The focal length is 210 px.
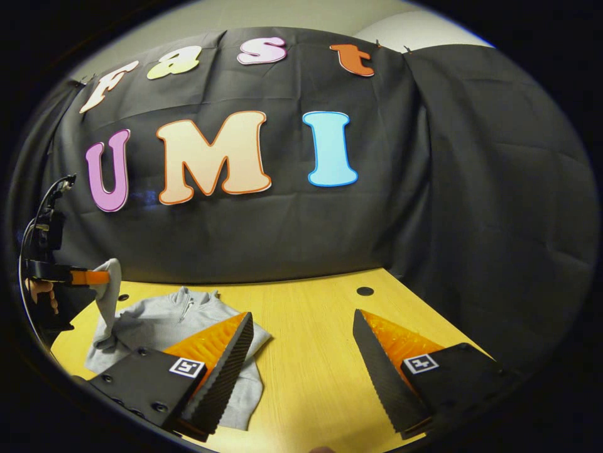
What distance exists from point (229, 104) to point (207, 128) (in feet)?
0.403

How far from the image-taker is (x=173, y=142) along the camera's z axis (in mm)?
511

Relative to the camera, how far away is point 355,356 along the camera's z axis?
1.057 ft

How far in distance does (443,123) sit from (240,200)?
0.883 metres

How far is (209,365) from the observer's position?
2.72 inches

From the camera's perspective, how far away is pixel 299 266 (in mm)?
686

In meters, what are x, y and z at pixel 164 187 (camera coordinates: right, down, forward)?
(-0.451, -0.148, 0.542)

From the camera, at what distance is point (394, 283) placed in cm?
60.5

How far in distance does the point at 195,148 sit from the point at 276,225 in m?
0.400

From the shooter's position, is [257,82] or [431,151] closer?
[257,82]

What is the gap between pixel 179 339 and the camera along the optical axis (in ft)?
1.073

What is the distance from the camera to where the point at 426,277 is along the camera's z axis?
2.570 ft

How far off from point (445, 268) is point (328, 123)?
0.813m

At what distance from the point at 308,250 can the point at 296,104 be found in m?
0.587

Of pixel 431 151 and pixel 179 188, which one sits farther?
pixel 431 151

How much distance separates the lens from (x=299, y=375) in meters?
0.282

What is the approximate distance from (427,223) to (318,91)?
0.747 meters

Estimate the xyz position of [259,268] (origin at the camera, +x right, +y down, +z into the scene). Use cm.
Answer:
(-14.4, 16.2, 66.6)

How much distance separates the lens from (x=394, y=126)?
0.645m

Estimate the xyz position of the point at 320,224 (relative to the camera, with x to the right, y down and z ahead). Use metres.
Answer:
(0.062, -0.008, 0.670)
